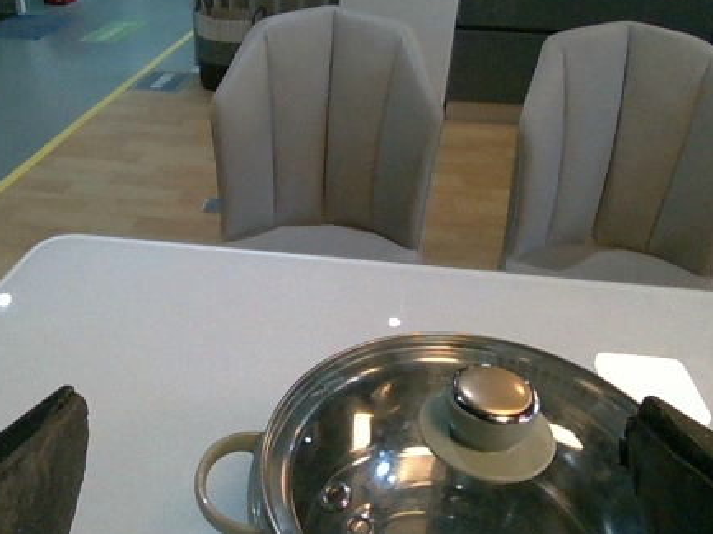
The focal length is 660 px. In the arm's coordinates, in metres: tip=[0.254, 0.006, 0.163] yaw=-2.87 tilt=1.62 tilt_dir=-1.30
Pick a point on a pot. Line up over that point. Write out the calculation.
Pot: at (479, 470)
Spot straight below the gripper: below the image
Error right in the image ≈ 0.088 m
Error up in the image ≈ 0.159 m
Image right, in the arm's axes = (cos(yaw), sin(yaw)) = (cos(-2.87), sin(-2.87)) = (-0.963, -0.268)
Image up, in the arm's axes = (-sin(yaw), cos(yaw)) = (0.268, -0.963)
Move = error right × image right + error up × image up = 0.088 × (-0.963, -0.268) + 0.159 × (0.268, -0.963) = (-0.042, -0.177) m
New position = tip + move = (0.254, 0.006) + (-0.042, -0.177) = (0.212, -0.171) m
Length of the move = √((-0.042)² + (-0.177)²) = 0.182 m
Already lined up (within 0.02 m)? 0.182 ≥ 0.02, so no
